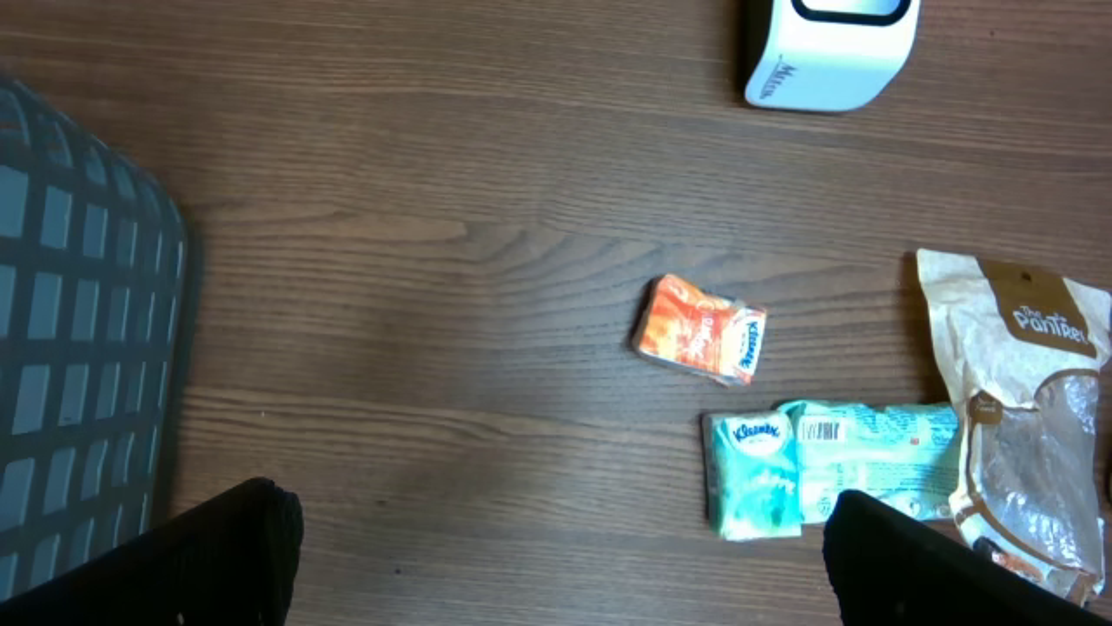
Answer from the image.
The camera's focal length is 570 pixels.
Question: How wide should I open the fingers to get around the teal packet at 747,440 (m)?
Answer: The teal packet at 747,440: about 0.055 m.

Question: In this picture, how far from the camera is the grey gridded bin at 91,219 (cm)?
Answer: Looks like 23.9 cm.

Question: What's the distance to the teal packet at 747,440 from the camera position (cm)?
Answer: About 34.5 cm.

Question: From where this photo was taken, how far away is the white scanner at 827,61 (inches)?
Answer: 13.5 in, roughly.

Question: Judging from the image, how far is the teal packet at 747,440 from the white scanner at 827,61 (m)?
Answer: About 0.237 m apart.

